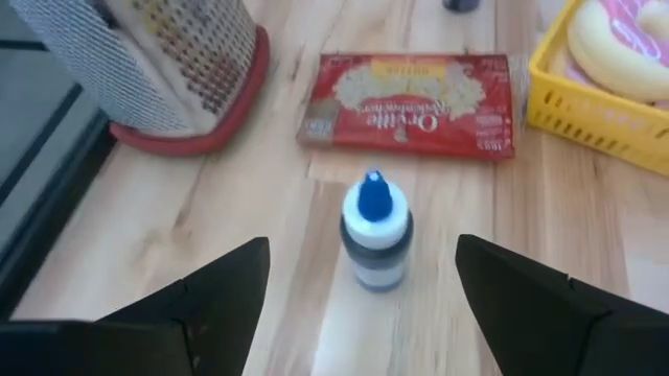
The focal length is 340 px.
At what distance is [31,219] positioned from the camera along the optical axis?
0.26 metres

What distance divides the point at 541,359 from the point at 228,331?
0.07 metres

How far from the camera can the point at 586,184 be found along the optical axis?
23.2cm

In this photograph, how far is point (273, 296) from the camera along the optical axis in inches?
8.92

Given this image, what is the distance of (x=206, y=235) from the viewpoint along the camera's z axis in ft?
0.83

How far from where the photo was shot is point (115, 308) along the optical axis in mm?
237

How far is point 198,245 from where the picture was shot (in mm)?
251

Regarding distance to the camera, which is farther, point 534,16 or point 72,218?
point 534,16

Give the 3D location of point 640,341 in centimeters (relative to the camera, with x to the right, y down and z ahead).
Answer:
(4.5, 2.2, 5.0)

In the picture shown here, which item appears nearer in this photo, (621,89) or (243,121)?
(621,89)

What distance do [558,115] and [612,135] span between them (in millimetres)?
34

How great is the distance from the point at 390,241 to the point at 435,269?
0.299ft

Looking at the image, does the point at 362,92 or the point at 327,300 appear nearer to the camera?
the point at 327,300

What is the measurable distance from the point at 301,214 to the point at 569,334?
0.661ft

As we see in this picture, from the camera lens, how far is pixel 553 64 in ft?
0.75

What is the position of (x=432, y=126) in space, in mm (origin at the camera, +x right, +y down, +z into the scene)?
(72, -49, 256)

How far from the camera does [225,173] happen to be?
0.28 m

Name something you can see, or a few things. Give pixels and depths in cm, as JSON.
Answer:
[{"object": "small upright blue-capped bottle", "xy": [373, 235], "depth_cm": 13.8}]
